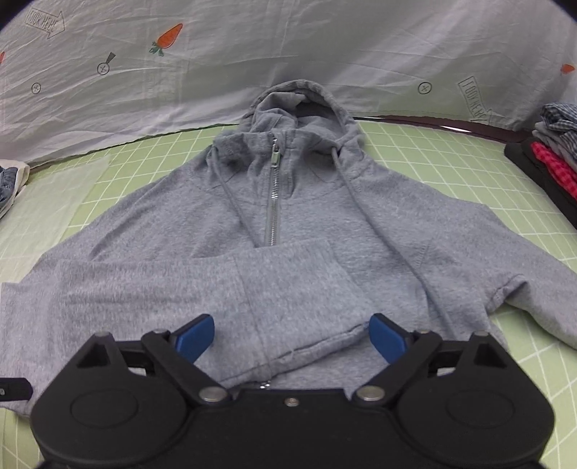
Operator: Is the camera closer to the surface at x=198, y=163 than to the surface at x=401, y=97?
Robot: yes
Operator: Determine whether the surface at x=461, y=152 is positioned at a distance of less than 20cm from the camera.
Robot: no
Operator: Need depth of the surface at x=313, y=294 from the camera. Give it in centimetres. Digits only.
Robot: 17.9
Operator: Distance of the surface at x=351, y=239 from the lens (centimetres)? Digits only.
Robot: 22.2
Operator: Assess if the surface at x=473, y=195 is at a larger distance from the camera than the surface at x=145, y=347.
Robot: yes
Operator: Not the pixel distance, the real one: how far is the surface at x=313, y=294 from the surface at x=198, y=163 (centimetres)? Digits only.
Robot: 22.1
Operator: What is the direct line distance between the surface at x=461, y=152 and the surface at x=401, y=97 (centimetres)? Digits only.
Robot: 13.9
